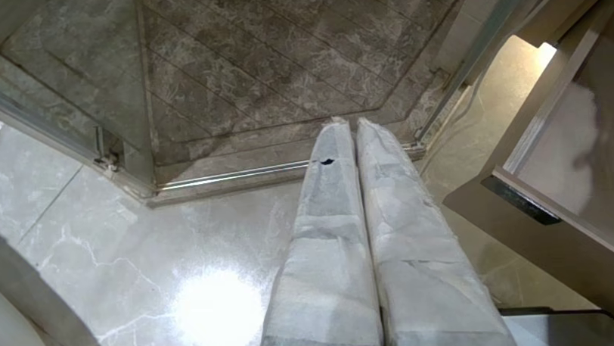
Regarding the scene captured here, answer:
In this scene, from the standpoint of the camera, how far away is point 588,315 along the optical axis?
715 mm

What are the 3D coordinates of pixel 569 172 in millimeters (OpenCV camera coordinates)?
(394, -2, 738)

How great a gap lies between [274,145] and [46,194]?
18.68 inches

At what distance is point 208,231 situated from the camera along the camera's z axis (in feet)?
3.22

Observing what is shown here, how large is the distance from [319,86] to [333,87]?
3.0 cm

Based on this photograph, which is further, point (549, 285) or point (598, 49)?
point (549, 285)

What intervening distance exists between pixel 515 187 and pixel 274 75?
0.61 meters

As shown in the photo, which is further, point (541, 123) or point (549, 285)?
point (549, 285)

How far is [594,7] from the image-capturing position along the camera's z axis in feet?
2.30

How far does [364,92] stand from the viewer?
40.57 inches

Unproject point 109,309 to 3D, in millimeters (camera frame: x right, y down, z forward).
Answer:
(-379, 259, 949)

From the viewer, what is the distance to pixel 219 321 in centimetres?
94.2

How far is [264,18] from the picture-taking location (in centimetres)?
107.0

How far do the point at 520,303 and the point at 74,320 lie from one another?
846mm

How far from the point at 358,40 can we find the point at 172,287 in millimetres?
635

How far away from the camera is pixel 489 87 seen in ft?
2.98

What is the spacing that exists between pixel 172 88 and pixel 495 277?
75.2cm

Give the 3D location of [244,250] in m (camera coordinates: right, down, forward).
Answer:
(-0.124, 0.151, 0.972)

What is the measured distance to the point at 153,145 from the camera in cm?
100.6

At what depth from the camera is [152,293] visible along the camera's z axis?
0.95 m
